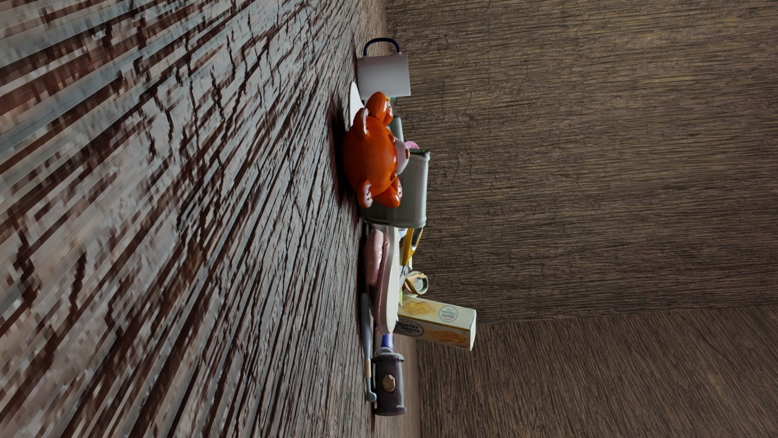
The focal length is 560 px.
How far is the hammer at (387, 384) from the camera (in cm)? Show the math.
Opposite edges: (388, 352), (390, 416)
Real span parallel to the image plane ≈ 11.6 cm
Apparent span = √((390 - 388)² + (416 - 352)²) = 64 px
Distance = focal length · real span / apparent span = 560 · 11.6 / 64 = 101.5 cm
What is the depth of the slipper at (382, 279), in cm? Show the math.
Opposite edges: (376, 225), (381, 333)
Real span parallel to the image plane ≈ 17.7 cm
Apparent span = √((381 - 376)² + (333 - 225)²) = 108 px
Distance = focal length · real span / apparent span = 560 · 17.7 / 108 = 91.8 cm
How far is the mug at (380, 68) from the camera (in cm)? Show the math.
Opposite edges: (387, 37), (387, 97)
Real span parallel to the image plane ≈ 11.4 cm
Apparent span = 97 - 37 = 60 px
Distance = focal length · real span / apparent span = 560 · 11.4 / 60 = 106.4 cm
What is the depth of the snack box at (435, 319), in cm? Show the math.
Opposite edges: (397, 313), (475, 330)
Real span parallel to the image plane ≈ 19.3 cm
Apparent span = √((475 - 397)² + (330 - 313)²) = 80 px
Distance = focal length · real span / apparent span = 560 · 19.3 / 80 = 135.1 cm
